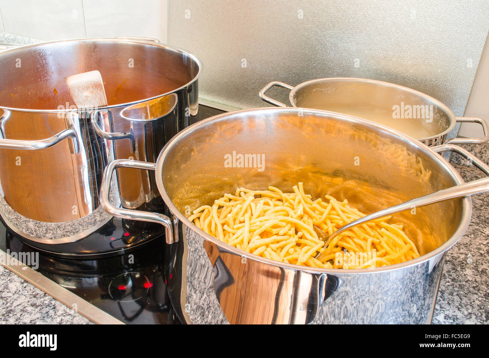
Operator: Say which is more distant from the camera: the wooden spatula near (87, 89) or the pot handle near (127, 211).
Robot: The wooden spatula.
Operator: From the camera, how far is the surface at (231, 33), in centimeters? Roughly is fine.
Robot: 86 centimeters.
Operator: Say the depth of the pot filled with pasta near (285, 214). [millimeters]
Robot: 632 millimeters.
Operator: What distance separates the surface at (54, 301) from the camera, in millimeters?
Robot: 562 millimeters.
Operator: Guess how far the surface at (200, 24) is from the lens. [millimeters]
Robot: 884 millimeters.
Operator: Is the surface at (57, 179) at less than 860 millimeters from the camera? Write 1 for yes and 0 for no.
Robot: 1
